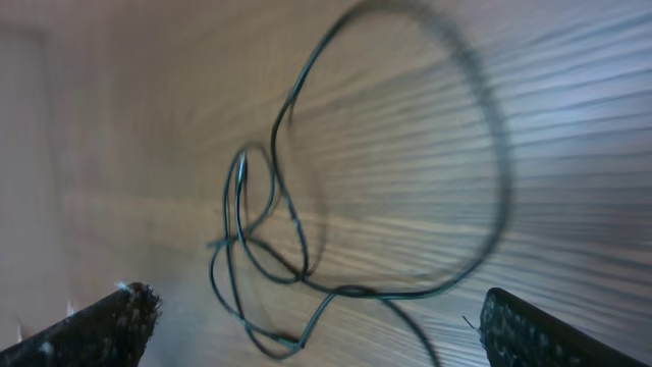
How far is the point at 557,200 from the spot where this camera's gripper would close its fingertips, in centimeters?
17.3

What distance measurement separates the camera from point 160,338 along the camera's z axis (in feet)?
1.809

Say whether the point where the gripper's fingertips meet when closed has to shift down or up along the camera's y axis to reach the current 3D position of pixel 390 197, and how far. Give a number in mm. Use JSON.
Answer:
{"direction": "up", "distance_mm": 23}

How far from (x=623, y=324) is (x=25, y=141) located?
111.1 centimetres

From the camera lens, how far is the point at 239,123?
36.6cm

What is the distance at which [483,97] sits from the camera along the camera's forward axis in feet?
0.701

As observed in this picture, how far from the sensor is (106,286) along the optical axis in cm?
69.2

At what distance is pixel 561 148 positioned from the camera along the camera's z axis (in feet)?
0.625

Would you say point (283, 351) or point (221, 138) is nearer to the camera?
point (283, 351)

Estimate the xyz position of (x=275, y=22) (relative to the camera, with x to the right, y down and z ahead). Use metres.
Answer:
(-0.046, -0.154, 0.319)

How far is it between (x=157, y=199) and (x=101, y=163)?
23.0 cm

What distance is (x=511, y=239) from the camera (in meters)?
0.212

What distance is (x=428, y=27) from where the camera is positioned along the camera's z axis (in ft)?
0.757

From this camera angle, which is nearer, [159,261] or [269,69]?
[269,69]

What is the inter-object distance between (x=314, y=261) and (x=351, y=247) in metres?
0.049

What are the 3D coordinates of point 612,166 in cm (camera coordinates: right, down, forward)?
(15.8, -0.8, 17.8)

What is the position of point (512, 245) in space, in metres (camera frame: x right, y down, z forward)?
(0.122, 0.041, 0.211)

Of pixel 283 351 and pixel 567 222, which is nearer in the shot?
pixel 567 222

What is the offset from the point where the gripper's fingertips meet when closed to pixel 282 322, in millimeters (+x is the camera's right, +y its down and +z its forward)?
(-43, 117, 261)

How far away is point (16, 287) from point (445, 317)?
1.027 metres

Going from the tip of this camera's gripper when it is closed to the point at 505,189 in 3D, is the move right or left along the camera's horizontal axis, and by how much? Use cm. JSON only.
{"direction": "right", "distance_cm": 11.8}

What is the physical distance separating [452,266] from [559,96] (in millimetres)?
128

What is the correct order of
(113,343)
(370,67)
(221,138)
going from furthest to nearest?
(221,138)
(370,67)
(113,343)

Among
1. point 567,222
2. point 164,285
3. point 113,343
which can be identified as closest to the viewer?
point 113,343

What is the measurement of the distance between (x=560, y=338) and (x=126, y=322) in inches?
3.74

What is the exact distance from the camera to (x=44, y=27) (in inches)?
30.46

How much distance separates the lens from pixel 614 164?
0.177 metres
